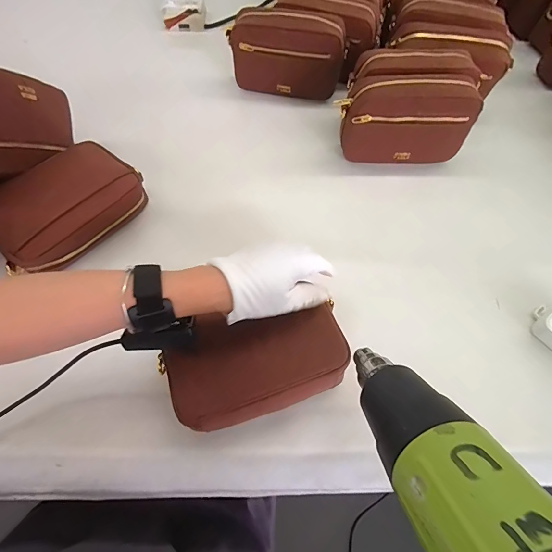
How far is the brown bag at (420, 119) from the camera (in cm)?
53.9
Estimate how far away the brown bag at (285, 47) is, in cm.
62.2
